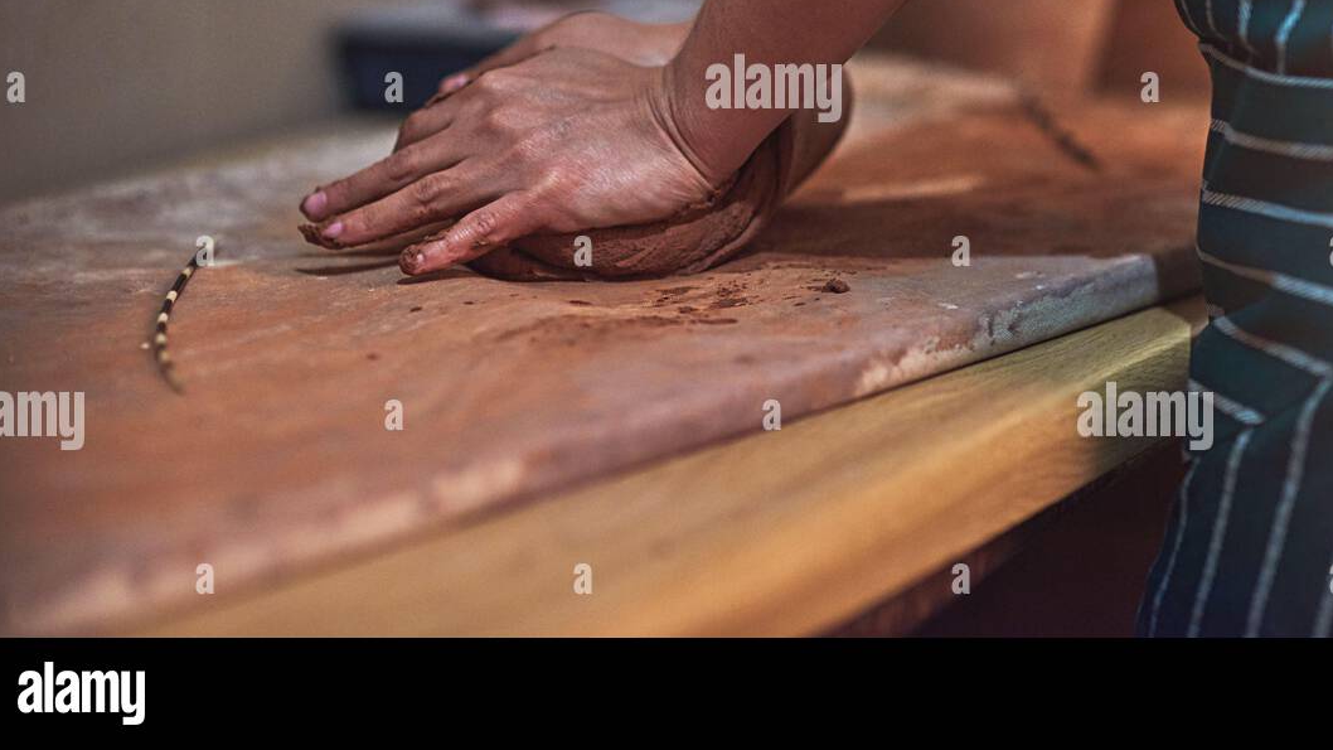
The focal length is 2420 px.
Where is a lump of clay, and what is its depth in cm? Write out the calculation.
Location: (689, 225)
Endpoints: (485, 274), (846, 126)
Span in the image = √((846 − 485)² + (274 − 126)²) = 390 px
True span ≈ 17.5 cm
Distance from the camera = focal length × true span / span in the image = 2420 × 17.5 / 390 = 108.6 cm
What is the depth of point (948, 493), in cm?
92.0
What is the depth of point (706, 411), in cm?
91.9
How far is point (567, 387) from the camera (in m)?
0.928
